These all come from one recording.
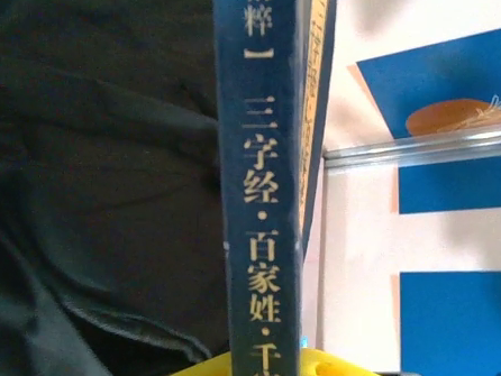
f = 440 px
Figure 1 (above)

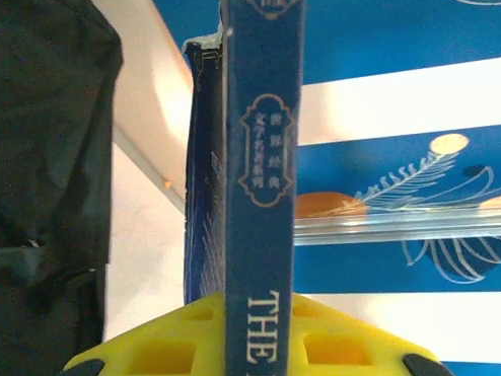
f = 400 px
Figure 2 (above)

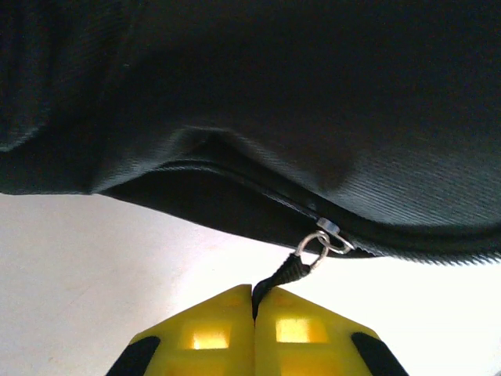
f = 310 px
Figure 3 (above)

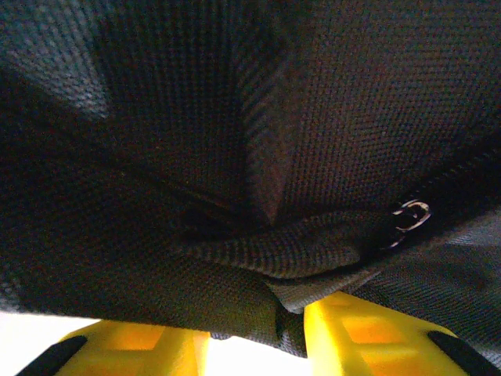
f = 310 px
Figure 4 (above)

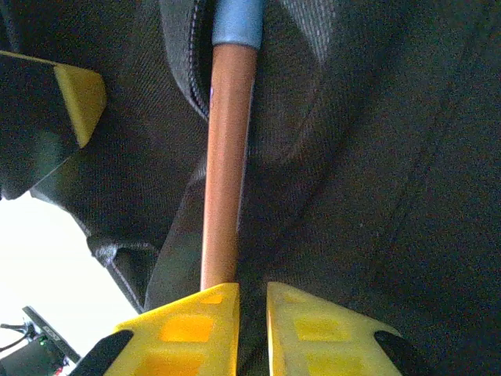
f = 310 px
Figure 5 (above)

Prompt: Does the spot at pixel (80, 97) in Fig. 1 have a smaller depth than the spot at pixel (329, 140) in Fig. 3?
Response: No

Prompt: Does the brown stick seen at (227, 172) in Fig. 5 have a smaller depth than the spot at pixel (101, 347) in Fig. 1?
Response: Yes

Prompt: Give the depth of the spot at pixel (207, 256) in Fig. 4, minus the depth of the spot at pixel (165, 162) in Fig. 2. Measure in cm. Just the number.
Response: -57.4

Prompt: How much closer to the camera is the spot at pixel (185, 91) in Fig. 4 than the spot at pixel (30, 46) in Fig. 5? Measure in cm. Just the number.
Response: 9.1

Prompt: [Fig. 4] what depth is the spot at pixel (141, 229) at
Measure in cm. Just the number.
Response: 6.2

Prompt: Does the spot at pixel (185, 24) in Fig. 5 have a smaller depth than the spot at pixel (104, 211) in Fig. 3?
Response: Yes

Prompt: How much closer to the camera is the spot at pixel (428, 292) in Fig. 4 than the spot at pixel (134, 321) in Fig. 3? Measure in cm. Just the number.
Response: 7.8

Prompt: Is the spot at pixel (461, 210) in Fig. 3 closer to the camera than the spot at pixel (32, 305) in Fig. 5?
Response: Yes

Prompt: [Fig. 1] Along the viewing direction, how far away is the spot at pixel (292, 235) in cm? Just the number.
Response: 5.3

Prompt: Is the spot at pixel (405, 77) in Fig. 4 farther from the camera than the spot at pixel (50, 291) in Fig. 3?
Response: No

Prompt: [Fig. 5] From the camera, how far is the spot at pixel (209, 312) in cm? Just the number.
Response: 7.2

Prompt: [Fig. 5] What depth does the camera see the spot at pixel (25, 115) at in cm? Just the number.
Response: 11.8

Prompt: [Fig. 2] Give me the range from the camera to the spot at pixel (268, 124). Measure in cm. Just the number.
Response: 4.9

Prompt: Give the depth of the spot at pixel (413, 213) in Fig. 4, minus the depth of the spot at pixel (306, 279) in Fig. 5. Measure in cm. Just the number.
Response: -3.3

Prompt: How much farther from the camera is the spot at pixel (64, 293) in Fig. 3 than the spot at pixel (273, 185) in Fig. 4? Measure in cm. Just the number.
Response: 8.8

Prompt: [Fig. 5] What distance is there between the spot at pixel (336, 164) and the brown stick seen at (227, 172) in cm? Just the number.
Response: 3.4

